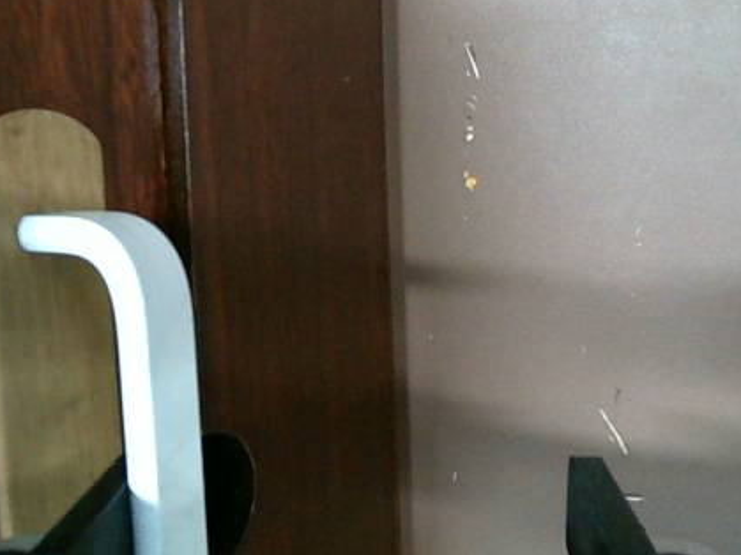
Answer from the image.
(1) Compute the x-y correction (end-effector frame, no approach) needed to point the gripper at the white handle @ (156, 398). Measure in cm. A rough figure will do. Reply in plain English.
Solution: Relative to where the gripper currently aims, the white handle @ (156, 398) lies 4 cm to the left and 3 cm up.
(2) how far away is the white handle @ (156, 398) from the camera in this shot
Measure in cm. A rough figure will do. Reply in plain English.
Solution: Measured from the camera, the white handle @ (156, 398) is 12 cm away.
